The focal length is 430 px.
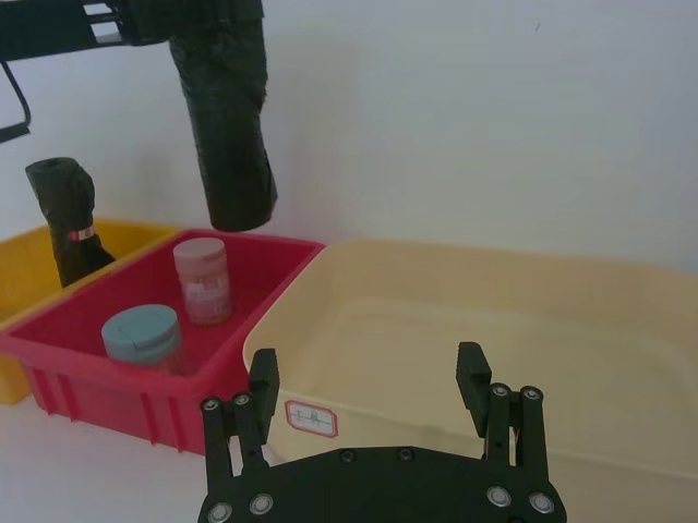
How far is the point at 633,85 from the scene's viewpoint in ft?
1.157

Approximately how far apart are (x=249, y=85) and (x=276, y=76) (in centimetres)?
17.6

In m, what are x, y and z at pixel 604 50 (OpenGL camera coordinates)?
(0.209, 0.174, -0.348)

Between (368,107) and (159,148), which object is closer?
(368,107)

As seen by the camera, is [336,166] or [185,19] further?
[336,166]

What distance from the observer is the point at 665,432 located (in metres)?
0.325

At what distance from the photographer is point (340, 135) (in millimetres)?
434

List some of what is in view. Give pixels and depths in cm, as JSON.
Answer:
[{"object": "bag", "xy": [230, 120], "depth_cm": 27.4}]

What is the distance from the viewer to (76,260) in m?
0.443

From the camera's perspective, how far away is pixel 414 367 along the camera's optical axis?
0.393 meters

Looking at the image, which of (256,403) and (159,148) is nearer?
(256,403)

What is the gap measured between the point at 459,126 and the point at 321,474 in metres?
0.361

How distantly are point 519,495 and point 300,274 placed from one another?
30.5 centimetres

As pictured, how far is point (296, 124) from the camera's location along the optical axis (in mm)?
442

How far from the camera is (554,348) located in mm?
413

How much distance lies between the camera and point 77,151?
0.525 metres

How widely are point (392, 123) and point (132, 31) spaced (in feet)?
0.823

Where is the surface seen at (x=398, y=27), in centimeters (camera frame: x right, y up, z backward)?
(4.3, 20.9, -37.9)
